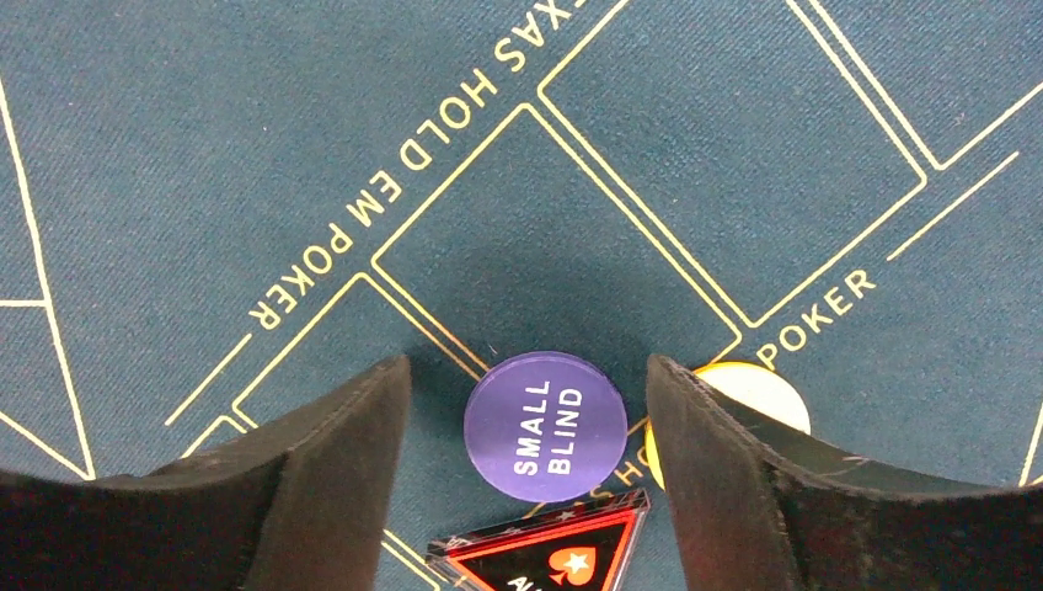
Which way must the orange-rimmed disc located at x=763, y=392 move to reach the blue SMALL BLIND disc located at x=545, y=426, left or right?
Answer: Left
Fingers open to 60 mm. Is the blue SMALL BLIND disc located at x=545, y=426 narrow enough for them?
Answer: Yes
